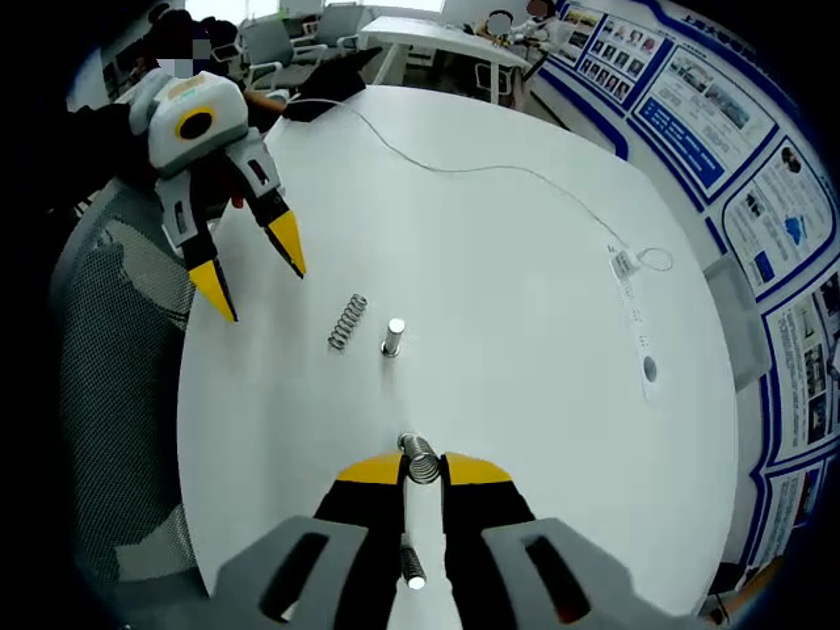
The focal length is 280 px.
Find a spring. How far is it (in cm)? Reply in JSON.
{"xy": [355, 309], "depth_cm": 24.7}
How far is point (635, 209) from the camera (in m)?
0.500
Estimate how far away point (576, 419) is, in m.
0.260
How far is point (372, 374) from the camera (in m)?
0.236
